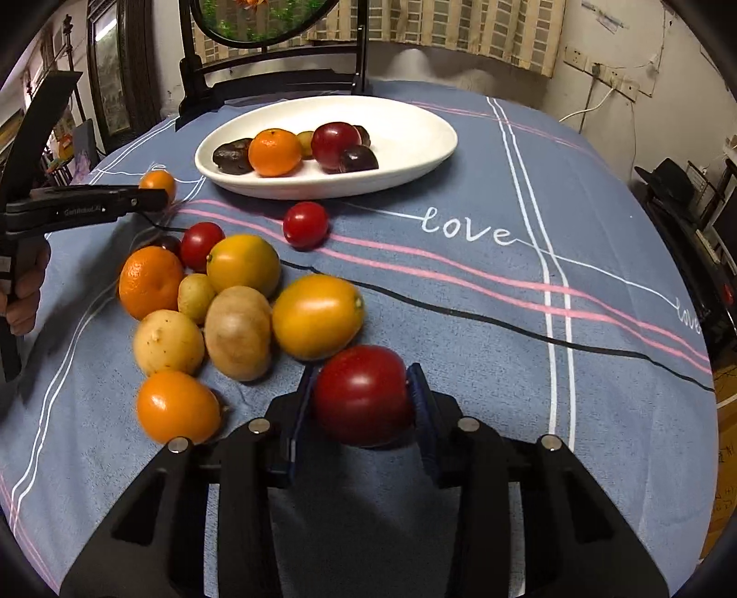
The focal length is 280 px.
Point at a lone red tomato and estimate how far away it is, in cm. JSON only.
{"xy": [305, 224], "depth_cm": 16.4}
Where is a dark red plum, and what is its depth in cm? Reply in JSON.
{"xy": [364, 395], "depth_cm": 9.2}
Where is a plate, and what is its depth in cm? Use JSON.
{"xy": [414, 134], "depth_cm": 26.7}
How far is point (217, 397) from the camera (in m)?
0.12
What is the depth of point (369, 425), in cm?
9.1
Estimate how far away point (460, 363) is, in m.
0.13
